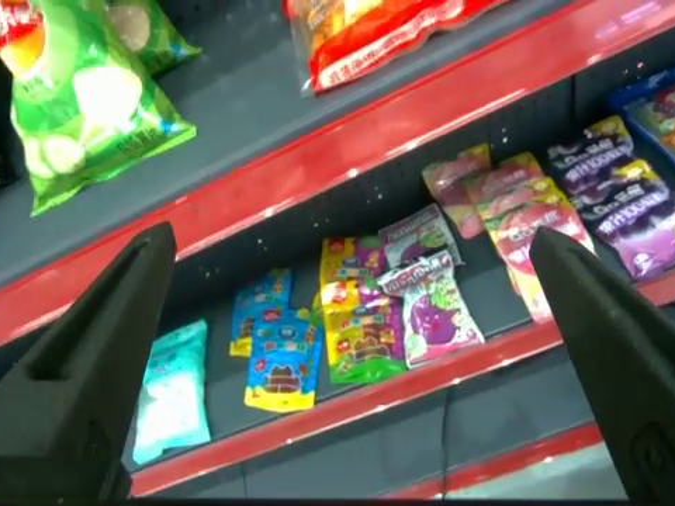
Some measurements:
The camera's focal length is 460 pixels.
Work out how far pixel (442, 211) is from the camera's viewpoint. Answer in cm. Pixel (442, 211) sits about 74.1 cm away.
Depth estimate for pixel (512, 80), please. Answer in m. I'd estimate 0.292 m.
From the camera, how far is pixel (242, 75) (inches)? Looks like 15.7 in.
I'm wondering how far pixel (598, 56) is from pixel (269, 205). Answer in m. Close to 0.227 m.
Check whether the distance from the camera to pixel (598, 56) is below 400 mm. Yes.
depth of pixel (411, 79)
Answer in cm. That's 29.3 cm.
